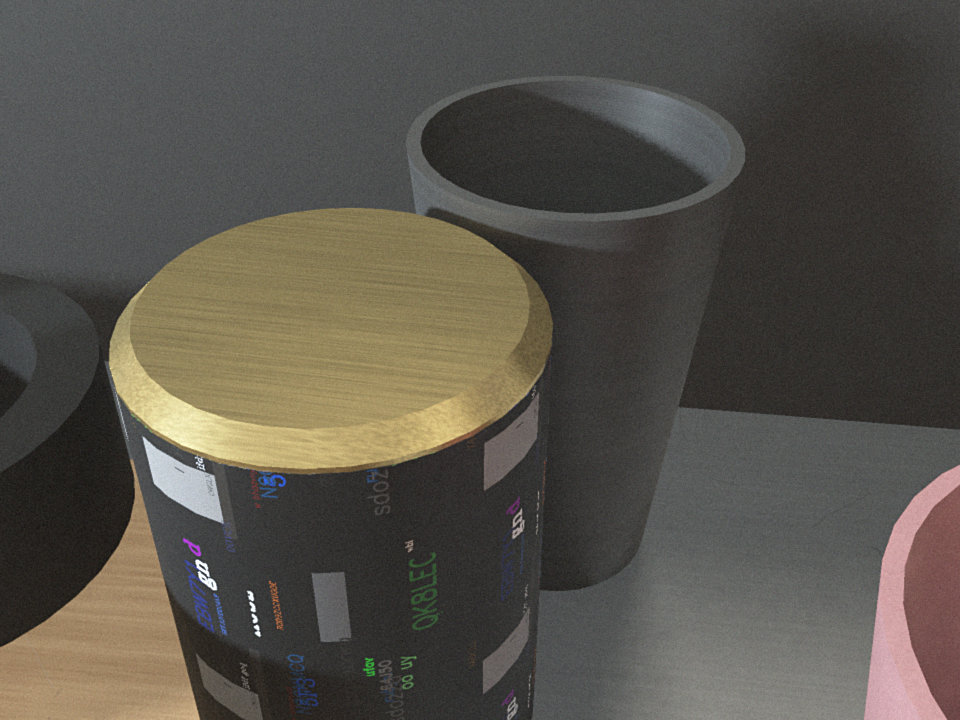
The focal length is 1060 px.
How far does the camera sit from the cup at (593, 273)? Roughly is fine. The depth is 203 millimetres.
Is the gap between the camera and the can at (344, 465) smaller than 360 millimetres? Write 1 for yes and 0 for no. 1
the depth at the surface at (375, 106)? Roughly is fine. It's about 553 millimetres away.
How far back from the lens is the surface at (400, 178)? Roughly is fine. Depth: 576 millimetres.
